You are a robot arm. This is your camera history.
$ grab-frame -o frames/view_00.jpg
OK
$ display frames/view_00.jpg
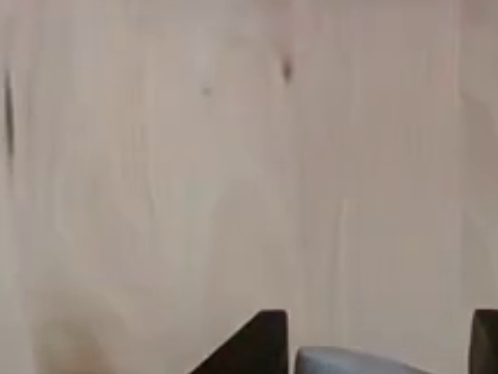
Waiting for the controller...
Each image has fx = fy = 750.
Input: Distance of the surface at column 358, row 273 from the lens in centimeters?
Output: Roughly 23.4 cm
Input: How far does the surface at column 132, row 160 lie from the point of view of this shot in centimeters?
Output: Roughly 23.8 cm
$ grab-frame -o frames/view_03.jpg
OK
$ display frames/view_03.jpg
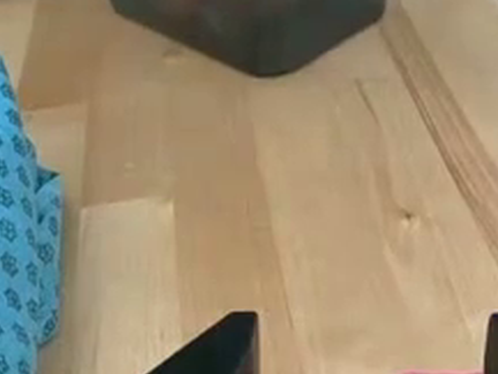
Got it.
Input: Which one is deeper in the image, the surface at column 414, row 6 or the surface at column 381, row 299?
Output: The surface at column 414, row 6
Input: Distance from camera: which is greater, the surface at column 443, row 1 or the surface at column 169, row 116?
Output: The surface at column 443, row 1
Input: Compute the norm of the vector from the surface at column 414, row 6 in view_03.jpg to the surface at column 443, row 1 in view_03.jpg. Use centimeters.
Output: Roughly 2.9 cm
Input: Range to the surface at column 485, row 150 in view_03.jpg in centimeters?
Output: Roughly 48.6 cm
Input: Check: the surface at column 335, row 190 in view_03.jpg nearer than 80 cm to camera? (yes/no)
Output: Yes
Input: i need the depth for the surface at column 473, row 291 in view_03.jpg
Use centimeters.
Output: Roughly 38.0 cm
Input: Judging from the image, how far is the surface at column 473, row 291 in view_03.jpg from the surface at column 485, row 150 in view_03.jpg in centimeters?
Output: Roughly 13.7 cm
